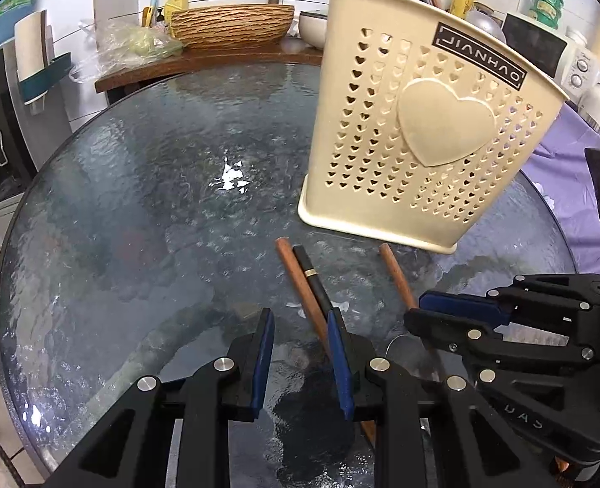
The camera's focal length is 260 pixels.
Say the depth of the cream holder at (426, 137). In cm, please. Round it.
Around 11 centimetres.
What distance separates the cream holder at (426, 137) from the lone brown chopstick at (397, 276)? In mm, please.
Around 90 millimetres.
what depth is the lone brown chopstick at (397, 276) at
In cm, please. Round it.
Around 16 centimetres.
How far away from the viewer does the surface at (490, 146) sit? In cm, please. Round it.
Around 11 centimetres.
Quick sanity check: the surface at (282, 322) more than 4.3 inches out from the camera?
Yep.
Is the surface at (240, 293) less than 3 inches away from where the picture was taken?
Nope.
